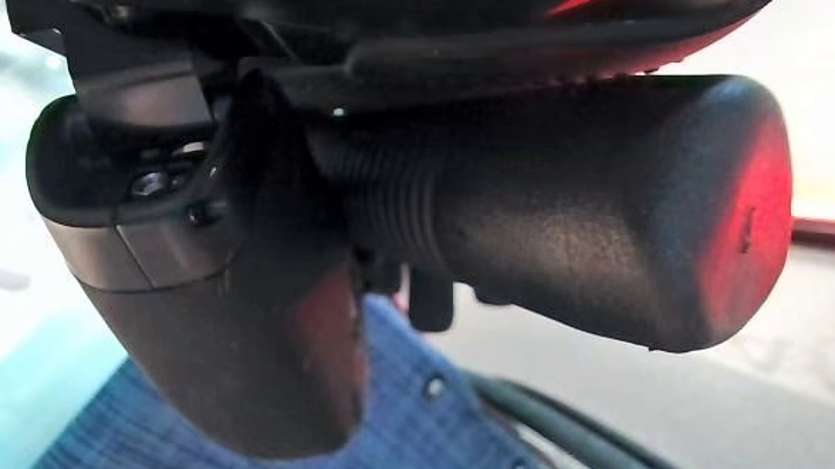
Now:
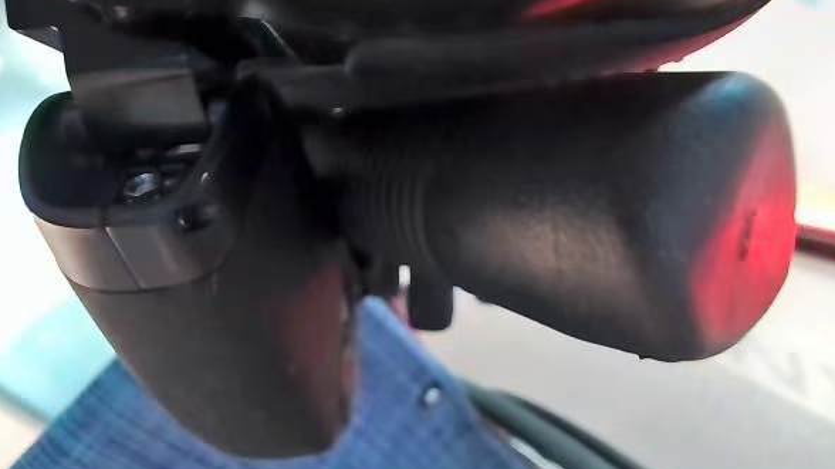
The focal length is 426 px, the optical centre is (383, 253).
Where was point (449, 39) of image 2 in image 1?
on the gripper
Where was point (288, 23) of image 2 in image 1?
on the gripper
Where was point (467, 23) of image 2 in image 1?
on the gripper
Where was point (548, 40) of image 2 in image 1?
on the gripper
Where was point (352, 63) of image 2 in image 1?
on the gripper
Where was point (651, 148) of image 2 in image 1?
on the gripper
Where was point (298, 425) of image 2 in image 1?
on the gripper
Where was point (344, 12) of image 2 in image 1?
on the gripper
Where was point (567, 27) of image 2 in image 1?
on the gripper
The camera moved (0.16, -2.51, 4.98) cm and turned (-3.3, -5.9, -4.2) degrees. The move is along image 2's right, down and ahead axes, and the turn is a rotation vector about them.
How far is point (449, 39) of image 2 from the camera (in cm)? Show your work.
In image 1: it moves with the camera, so can't triangulate
Depth ≈ 5.1 cm
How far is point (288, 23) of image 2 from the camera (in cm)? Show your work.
In image 1: it moves with the camera, so can't triangulate
Depth ≈ 5.0 cm
